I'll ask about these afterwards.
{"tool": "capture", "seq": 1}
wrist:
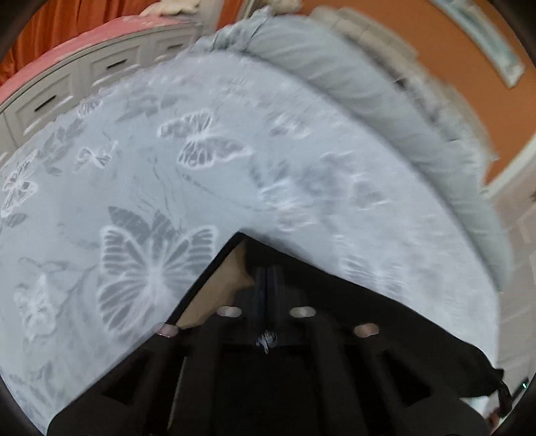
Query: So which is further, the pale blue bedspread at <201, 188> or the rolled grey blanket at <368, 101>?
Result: the rolled grey blanket
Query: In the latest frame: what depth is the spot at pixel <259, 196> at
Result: 9.6 inches
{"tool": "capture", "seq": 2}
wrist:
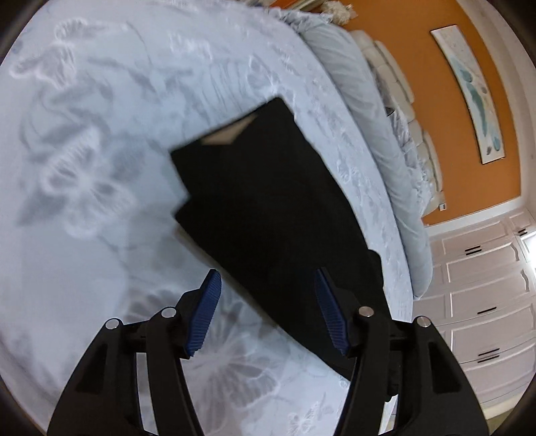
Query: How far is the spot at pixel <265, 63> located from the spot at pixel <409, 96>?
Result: 68.7 inches
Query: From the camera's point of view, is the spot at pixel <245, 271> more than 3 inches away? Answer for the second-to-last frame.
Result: yes
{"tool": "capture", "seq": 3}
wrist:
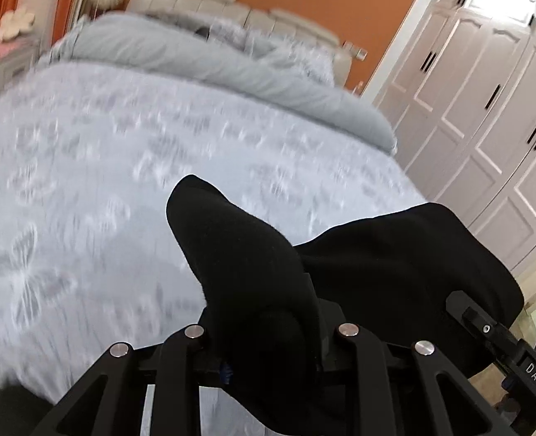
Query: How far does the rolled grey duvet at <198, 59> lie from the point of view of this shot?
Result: 35.3 inches
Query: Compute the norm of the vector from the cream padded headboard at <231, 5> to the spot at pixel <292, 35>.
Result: 20.9 inches
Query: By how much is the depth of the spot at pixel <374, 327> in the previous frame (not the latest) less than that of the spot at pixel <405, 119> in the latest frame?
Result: 72.0 inches
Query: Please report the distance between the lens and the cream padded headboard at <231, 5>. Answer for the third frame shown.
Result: 55.1 inches
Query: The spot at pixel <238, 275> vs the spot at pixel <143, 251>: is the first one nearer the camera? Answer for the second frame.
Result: no
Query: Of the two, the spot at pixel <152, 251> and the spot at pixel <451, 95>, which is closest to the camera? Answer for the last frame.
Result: the spot at pixel <152, 251>
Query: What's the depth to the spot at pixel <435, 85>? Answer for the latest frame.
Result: 61.6 inches
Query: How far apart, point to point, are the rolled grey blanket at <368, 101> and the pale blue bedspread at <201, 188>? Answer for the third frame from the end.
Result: 23.5 inches
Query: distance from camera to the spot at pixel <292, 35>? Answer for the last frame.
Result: 61.3 inches
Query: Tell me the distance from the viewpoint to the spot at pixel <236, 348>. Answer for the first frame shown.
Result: 2.5 inches
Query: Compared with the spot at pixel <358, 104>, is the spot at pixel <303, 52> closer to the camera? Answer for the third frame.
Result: no
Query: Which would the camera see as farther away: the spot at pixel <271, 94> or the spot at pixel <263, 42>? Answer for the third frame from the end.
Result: the spot at pixel <263, 42>
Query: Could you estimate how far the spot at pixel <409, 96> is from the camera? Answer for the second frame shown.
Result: 49.4 inches
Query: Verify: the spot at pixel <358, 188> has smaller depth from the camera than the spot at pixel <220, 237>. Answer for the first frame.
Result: no
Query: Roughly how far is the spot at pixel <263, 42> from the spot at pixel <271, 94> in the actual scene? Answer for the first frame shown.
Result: 12.7 inches
